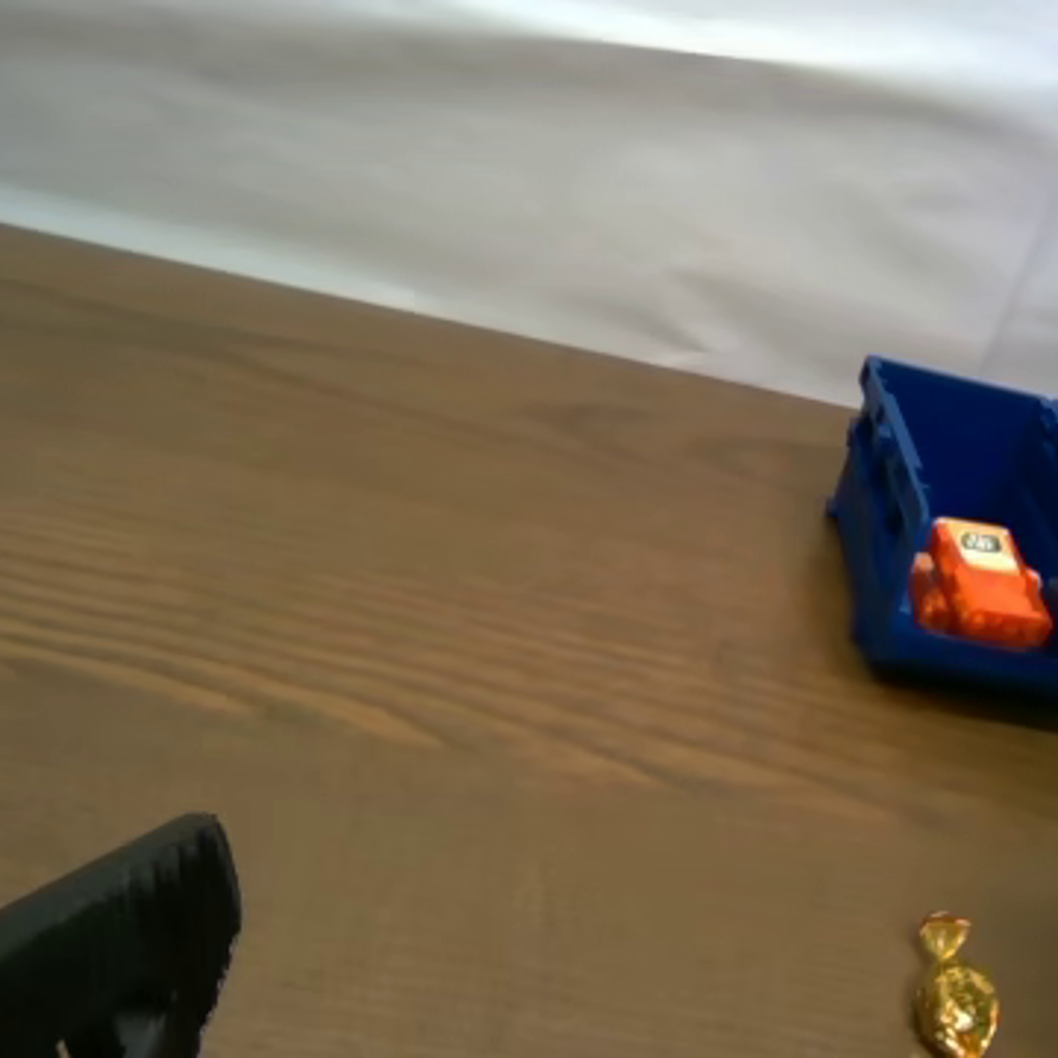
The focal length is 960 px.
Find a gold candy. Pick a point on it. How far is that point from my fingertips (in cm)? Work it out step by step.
Where the fingertips would meet: pixel (678, 884), depth ≈ 9.6 cm
Gold candy: pixel (947, 985), depth ≈ 27.2 cm
Forward = object depth - fingertip depth = 27.2 - 9.6 = 17.6 cm
Right of the fingertips ≈ 7.8 cm
Down from the fingertips ≈ 9.5 cm
Total distance = √(forward² + right² + down²) = √(17.6² + 7.8² + 9.5²) = 21.5 cm
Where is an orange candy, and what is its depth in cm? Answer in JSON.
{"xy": [977, 577], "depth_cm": 39.4}
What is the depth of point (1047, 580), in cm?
43.4
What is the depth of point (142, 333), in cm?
51.0
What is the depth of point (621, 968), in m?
0.263
